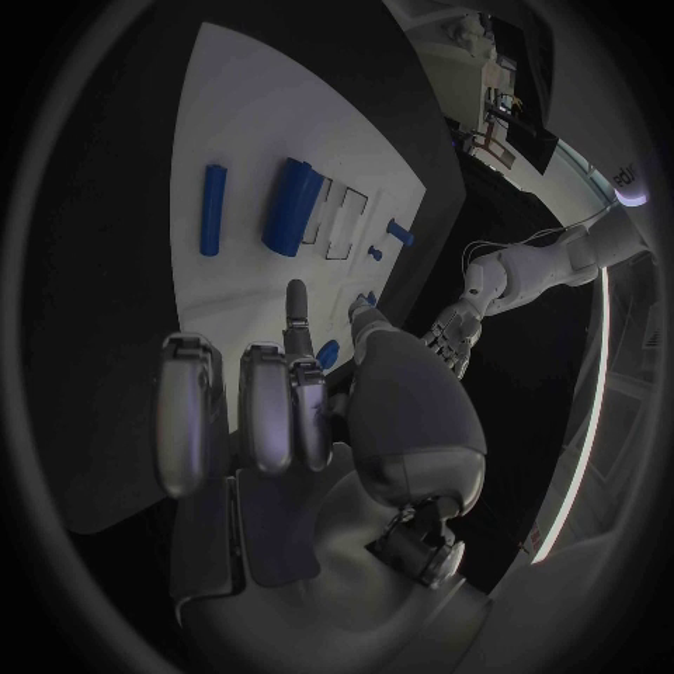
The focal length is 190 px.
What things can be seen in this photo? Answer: Robot hands, a robot arm, a white board, blue parts, a dark table
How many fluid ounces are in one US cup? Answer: There are 8 fluid ounces in one US cup.
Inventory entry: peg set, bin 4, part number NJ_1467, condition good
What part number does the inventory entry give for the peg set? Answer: The part number for the peg set is NJ_1467.
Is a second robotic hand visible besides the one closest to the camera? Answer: Yes, on the right
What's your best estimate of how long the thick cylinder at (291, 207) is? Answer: I'd put the thick cylinder at (291, 207) at 0.060 m.
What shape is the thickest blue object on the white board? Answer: A cylinder
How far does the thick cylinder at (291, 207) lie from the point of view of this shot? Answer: Roughly 0.128 m from the viewpoint.
